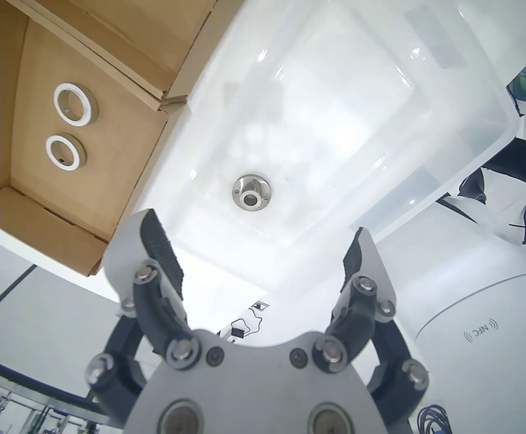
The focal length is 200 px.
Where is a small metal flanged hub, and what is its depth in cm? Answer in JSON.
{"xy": [251, 190], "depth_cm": 26.0}
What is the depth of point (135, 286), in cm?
6.8
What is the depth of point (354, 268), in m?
0.097
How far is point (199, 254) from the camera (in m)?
0.365
